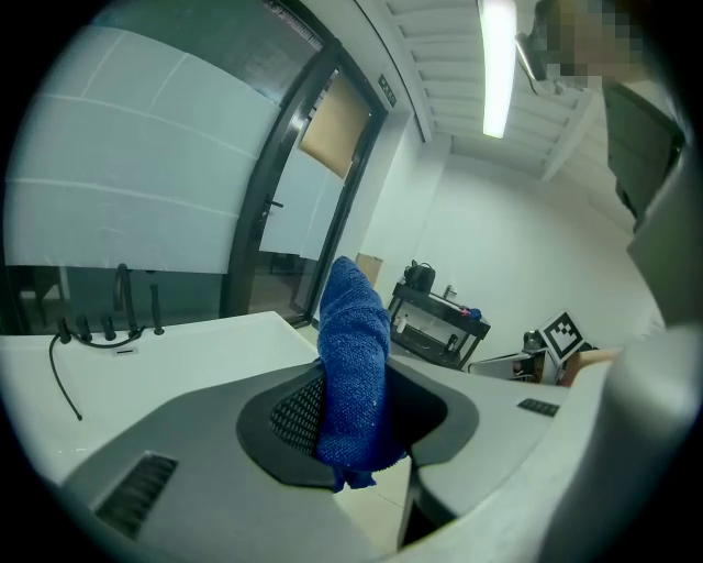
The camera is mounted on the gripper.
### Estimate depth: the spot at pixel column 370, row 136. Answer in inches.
Approximately 54 in.

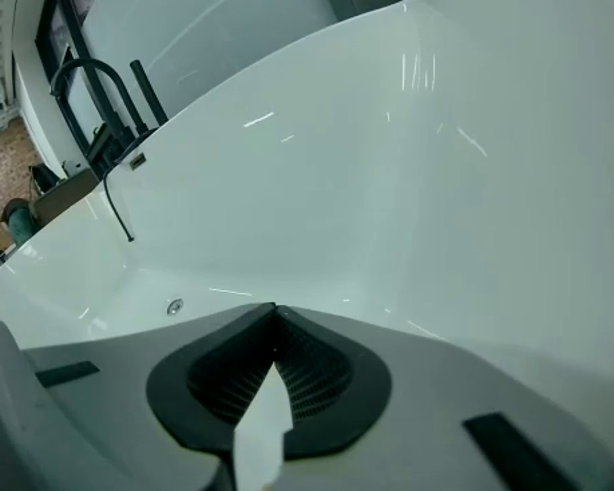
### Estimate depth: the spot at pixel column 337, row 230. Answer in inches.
Approximately 14 in.

